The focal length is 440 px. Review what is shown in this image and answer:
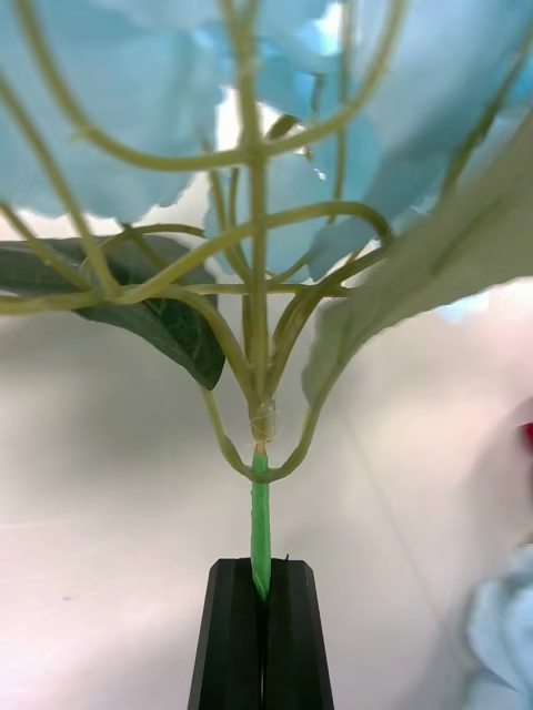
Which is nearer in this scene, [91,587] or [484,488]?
[91,587]

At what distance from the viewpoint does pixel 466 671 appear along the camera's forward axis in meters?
0.173

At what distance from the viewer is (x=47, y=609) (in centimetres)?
13.5

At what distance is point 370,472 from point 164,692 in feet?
0.340

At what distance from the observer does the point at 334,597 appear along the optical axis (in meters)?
0.162

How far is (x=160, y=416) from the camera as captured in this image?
15.2 centimetres

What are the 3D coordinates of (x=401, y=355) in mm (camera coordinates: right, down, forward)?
(57, 0, 183)

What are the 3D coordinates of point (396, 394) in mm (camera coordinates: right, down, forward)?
(55, 16, 180)

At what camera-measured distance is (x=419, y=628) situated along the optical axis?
170 mm

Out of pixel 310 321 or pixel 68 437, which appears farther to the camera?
pixel 310 321

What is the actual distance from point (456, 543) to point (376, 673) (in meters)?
0.059

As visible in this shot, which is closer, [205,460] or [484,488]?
[205,460]

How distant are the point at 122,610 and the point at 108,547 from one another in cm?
2.1

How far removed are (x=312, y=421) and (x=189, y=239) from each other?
0.273 feet

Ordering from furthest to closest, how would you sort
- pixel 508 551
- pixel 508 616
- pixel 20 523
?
pixel 508 551, pixel 508 616, pixel 20 523

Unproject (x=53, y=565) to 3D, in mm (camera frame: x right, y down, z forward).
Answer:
(-67, 67, 137)

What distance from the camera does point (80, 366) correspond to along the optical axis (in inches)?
5.76

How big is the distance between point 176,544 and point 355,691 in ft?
0.292

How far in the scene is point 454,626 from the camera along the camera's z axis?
0.175 meters

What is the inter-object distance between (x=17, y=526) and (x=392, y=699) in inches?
5.92

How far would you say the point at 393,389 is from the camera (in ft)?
0.589

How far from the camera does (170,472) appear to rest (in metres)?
0.150

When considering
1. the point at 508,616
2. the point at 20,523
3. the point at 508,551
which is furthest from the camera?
the point at 508,551
